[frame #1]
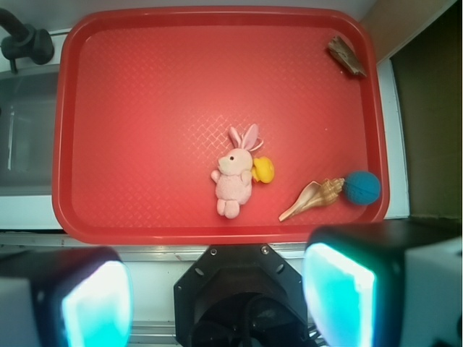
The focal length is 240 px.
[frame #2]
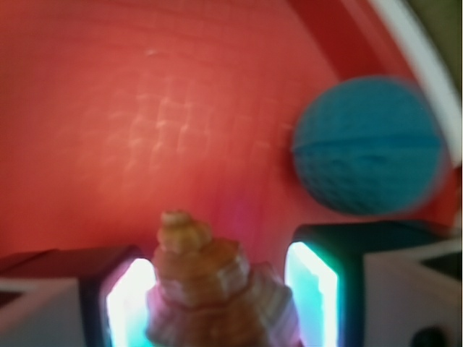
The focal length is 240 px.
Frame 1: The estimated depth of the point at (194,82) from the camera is 33 centimeters.
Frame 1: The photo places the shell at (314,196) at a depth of 30 centimeters.
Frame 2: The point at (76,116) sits 11 centimeters from the camera.
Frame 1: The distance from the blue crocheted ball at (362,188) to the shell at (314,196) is 6 centimeters.
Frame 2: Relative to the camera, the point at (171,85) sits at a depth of 11 centimeters.
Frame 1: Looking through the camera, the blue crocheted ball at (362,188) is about 29 centimeters away.
